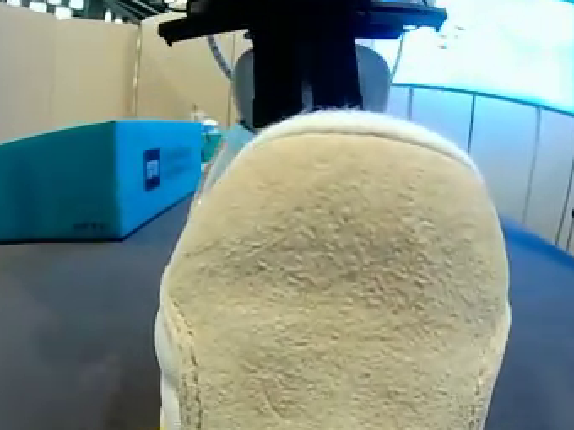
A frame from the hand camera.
Prompt: How far is the point at (x=394, y=358) from me, looking through this camera?
Response: about 0.059 m

Prompt: How far is the point at (x=411, y=159) from me, looking through this camera?
Response: about 0.063 m

Prompt: Pick the farther one: the point at (x=257, y=413) or the point at (x=250, y=73).
Response: the point at (x=250, y=73)

Prompt: Let me know the depth of the point at (x=556, y=132).
Response: about 1.862 m

